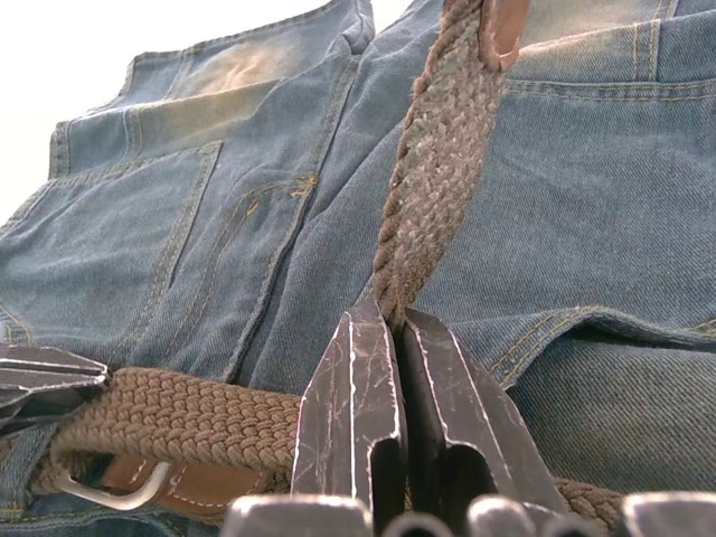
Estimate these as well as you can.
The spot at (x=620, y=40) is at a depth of 0.222 meters.
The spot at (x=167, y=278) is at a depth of 0.238 meters.
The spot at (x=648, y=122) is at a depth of 0.204 meters.
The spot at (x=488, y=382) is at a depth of 0.070 meters.
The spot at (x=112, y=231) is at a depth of 0.285 meters.
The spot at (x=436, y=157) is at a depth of 0.089 meters.
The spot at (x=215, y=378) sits 0.175 meters from the camera.
